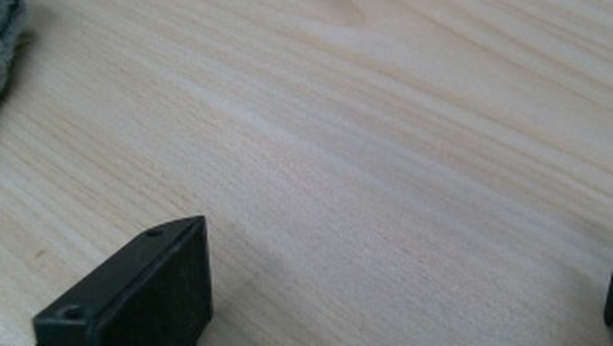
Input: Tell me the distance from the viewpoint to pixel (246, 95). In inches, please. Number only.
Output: 5.3
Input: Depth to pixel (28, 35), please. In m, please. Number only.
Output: 0.156
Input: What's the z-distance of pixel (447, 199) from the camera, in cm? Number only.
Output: 11.0
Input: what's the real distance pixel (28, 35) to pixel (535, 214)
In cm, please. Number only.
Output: 15.7
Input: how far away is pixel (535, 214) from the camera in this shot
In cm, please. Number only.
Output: 10.6
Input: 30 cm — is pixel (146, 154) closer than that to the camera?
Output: yes
